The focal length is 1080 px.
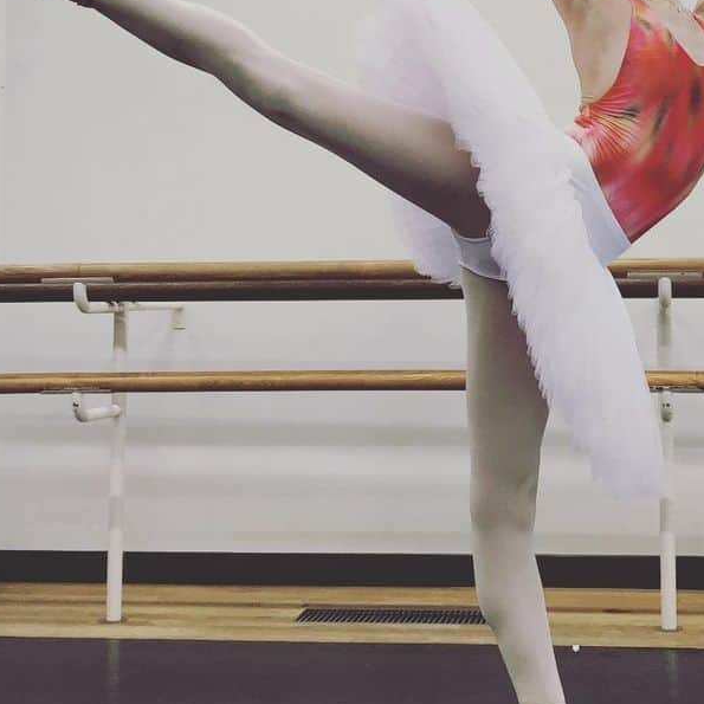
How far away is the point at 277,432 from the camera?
128 inches

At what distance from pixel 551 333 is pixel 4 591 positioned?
97.6 inches

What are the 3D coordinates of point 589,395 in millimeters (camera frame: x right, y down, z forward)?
(261, 48, 1172)

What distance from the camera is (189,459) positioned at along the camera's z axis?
10.8 ft

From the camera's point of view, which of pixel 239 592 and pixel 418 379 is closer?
pixel 418 379

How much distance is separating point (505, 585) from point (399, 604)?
1.55m

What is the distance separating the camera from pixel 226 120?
10.8 feet

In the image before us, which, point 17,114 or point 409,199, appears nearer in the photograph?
point 409,199

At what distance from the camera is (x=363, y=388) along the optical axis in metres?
2.59

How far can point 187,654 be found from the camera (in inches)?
96.7

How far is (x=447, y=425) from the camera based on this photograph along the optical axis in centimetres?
317

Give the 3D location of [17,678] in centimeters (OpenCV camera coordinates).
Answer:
(-68, 66, 230)

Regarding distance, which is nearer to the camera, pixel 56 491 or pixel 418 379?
pixel 418 379

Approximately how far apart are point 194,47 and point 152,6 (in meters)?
0.07

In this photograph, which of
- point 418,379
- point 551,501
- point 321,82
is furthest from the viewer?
point 551,501

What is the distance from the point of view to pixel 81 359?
3.33 meters

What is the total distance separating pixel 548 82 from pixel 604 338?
2.17 metres

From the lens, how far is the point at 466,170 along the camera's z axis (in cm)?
123

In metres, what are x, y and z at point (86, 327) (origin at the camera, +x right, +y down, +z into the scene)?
(-0.80, -0.08, 3.33)

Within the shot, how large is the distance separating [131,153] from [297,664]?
1708 mm

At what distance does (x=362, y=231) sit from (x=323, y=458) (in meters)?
0.69

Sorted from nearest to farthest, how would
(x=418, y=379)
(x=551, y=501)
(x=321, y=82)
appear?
(x=321, y=82) → (x=418, y=379) → (x=551, y=501)

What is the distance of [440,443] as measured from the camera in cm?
318
